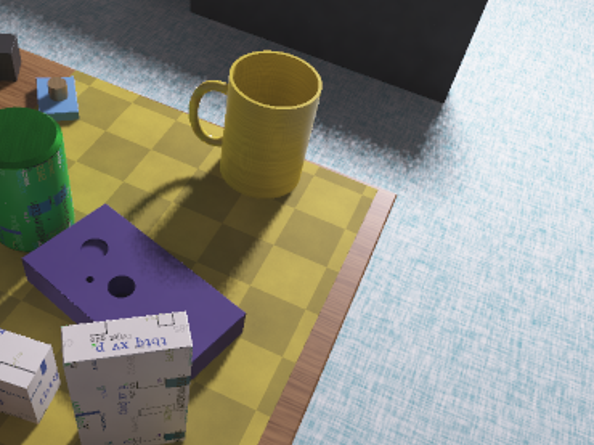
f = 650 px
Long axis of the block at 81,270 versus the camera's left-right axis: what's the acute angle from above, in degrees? 38°
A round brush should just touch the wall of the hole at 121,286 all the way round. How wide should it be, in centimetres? 2.3cm
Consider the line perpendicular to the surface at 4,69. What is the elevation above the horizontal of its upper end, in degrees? 0°
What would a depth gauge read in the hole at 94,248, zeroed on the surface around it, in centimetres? 0.4cm
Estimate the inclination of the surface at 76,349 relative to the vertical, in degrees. 90°
